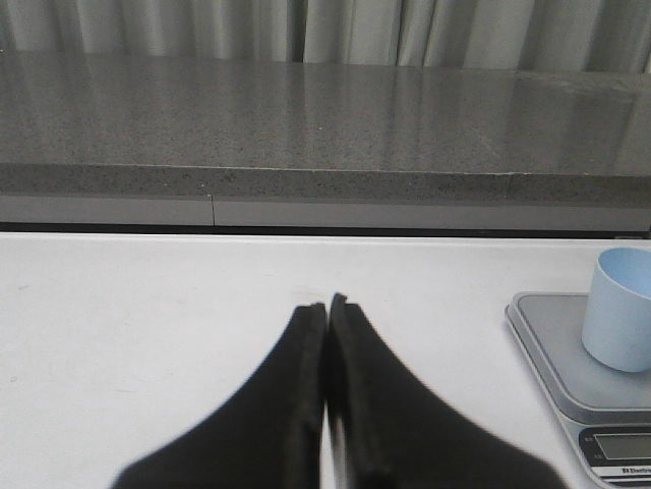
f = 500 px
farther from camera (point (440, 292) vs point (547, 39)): point (547, 39)
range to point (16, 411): 40.5 cm
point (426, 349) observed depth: 48.5 cm
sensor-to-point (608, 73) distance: 112.5 cm
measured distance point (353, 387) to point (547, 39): 129.0 cm
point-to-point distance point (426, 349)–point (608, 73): 95.0 cm
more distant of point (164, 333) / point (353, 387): point (164, 333)
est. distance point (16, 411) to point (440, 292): 41.7 cm
